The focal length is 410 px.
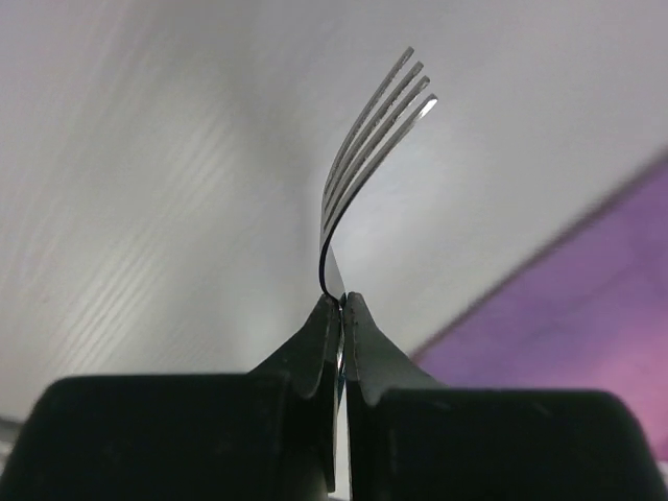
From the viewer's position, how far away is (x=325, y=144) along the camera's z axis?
0.563 feet

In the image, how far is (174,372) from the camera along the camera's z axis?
0.765 ft

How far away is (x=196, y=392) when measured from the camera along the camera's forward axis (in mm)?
33

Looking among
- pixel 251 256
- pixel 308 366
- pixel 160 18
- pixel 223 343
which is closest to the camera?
pixel 308 366

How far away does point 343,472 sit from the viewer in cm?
32.2

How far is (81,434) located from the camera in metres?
0.031

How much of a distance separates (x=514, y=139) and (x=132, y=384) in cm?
18.9

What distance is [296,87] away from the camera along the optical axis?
0.157 m

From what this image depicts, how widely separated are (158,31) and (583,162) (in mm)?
193

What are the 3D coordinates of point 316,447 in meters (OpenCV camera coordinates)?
(-0.003, 0.028, 0.057)

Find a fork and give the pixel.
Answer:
[365,146]

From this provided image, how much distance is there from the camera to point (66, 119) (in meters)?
0.150

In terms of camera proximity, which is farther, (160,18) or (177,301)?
(177,301)

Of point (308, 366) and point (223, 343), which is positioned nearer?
point (308, 366)

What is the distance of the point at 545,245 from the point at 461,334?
0.239ft

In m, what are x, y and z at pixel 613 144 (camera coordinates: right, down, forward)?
(0.132, -0.051, 0.194)

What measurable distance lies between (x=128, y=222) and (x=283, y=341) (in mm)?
104

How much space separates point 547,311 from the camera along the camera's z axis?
254mm
